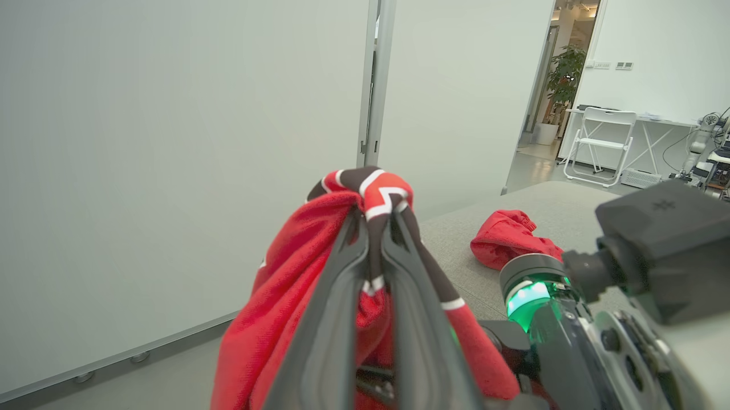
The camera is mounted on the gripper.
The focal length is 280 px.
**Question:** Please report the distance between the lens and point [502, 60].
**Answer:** 1.09 m.

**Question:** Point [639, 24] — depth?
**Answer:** 2.77 m.

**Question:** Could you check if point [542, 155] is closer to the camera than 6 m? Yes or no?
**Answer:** Yes.

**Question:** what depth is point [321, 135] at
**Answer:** 0.69 m.

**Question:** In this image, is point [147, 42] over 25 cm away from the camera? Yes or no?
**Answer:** Yes.

